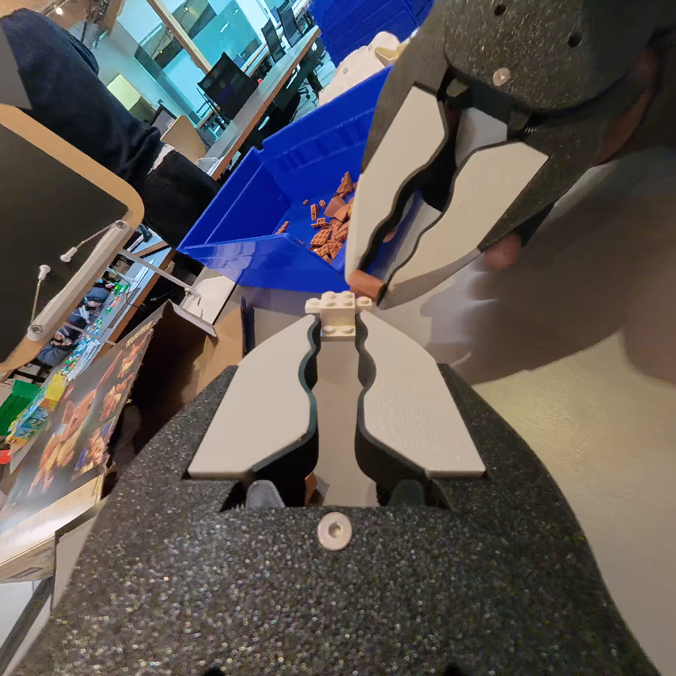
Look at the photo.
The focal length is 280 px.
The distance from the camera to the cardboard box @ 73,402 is 41.1cm.
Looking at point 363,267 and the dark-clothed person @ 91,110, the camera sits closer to point 363,267.
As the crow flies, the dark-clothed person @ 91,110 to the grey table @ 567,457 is 164.5cm.
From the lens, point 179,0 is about 484.0cm away.
